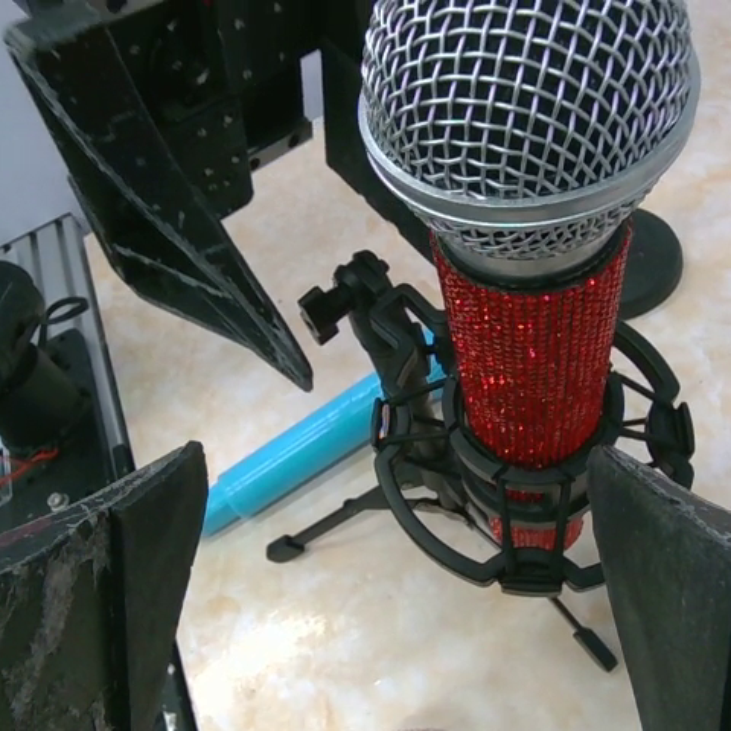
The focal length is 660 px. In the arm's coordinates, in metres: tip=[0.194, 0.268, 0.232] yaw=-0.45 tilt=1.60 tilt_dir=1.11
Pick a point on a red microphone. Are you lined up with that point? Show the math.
Red microphone: pixel (529, 98)
Going straight down, the gripper lands at: (445, 573)
Error right in the picture: about 0.037 m
Error up in the picture: about 0.001 m
Picture right, in the arm's axes = (cos(yaw), sin(yaw)) = (cos(-0.45), sin(-0.45)) = (0.900, -0.435)
Picture up, in the arm's axes = (-sin(yaw), cos(yaw)) = (0.435, 0.900)
Move = error right * picture right + error up * picture up = 0.037 * (0.900, -0.435) + 0.001 * (0.435, 0.900) = (0.034, -0.015) m
Target = tip + move = (0.194, 0.268) + (0.034, -0.015) = (0.228, 0.253) m
Length of the move = sqrt(0.034^2 + (-0.015)^2) = 0.037 m
Lined up (within 0.02 m)? 0.037 >= 0.02, so no
